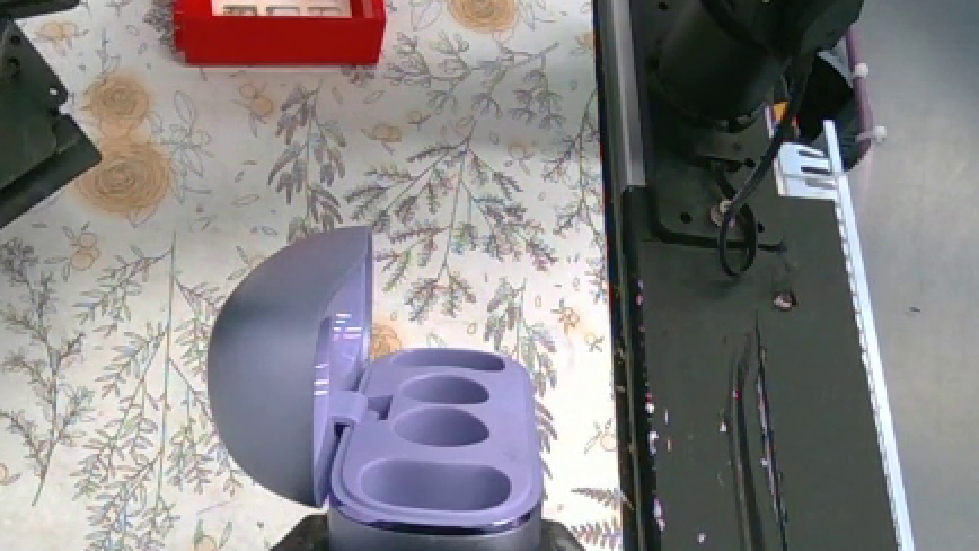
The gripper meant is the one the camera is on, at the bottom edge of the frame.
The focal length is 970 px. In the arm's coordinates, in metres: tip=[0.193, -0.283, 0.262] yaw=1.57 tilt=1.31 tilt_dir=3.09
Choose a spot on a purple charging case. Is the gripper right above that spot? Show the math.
Purple charging case: pixel (391, 441)
Spot straight below the gripper: (432, 541)
Offset right in the image ≈ -0.010 m
Offset up in the image ≈ 0.005 m
Image right, in the arm's axes = (cos(yaw), sin(yaw)) = (cos(1.57), sin(1.57)) = (0.001, 1.000)
Image up, in the arm's axes = (-sin(yaw), cos(yaw)) = (-1.000, 0.001)
Move = offset right · image right + offset up · image up = -0.010 · (0.001, 1.000) + 0.005 · (-1.000, 0.001) = (-0.005, -0.010) m
New position = tip + move = (0.193, -0.283) + (-0.005, -0.010) = (0.188, -0.293) m
Length of the move = √((-0.005)² + (-0.010)²) = 0.011 m
Lined up (within 0.02 m)? 0.011 < 0.02, so yes
